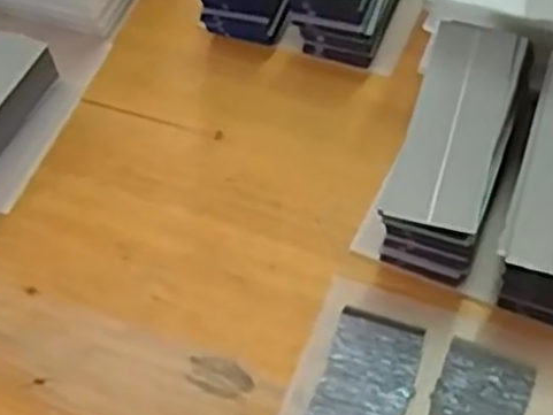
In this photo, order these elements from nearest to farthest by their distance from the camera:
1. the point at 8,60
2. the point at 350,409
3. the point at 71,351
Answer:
the point at 350,409 → the point at 71,351 → the point at 8,60

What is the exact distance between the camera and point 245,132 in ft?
1.997

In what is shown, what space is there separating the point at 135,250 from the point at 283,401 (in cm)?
14.3

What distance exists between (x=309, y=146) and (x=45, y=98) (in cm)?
19.9

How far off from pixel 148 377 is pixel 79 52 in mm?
264

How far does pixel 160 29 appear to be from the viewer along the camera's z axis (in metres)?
0.665

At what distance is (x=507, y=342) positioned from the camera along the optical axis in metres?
0.499

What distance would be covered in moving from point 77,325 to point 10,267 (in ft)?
0.202

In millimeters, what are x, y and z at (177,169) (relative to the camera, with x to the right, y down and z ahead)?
(-67, -26, 591)

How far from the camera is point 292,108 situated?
615 millimetres

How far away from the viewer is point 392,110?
59.8 centimetres

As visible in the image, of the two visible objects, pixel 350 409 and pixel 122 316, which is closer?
pixel 350 409

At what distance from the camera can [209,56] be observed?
0.653 meters

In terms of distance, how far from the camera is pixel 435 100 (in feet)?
1.675

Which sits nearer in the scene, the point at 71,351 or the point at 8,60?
the point at 71,351

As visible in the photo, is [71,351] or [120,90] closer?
[71,351]

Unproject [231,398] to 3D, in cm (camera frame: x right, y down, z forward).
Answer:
(-2.5, 11.0, 50.4)

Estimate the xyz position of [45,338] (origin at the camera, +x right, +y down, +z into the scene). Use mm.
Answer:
(-139, 79, 540)

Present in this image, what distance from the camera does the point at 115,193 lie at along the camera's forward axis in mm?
584

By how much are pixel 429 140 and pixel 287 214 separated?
121mm

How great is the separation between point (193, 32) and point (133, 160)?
12.5 centimetres

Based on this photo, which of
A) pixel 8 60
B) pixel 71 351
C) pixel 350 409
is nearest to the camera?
pixel 350 409

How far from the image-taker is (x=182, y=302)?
542 millimetres
